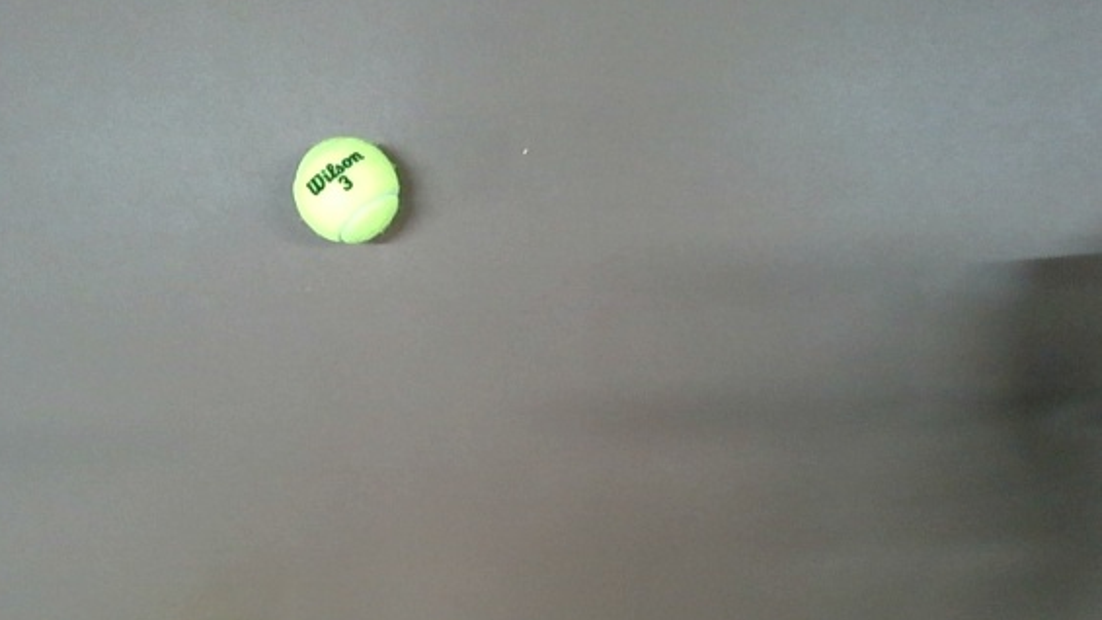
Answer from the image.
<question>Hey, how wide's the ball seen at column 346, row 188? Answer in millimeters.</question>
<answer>Around 67 mm.</answer>
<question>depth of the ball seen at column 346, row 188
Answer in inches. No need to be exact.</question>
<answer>Around 19 in.</answer>
